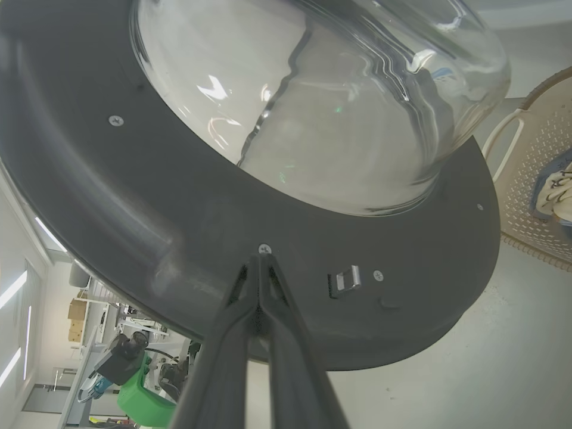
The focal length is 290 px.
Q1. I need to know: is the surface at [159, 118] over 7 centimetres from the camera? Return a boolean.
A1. true

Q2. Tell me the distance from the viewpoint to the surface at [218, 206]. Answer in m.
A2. 0.13 metres

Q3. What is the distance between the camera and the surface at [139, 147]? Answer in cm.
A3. 12 centimetres

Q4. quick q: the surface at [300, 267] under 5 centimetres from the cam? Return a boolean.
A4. false

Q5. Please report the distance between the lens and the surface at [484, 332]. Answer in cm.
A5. 52 centimetres

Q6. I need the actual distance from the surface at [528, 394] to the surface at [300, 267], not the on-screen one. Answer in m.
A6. 0.52 metres

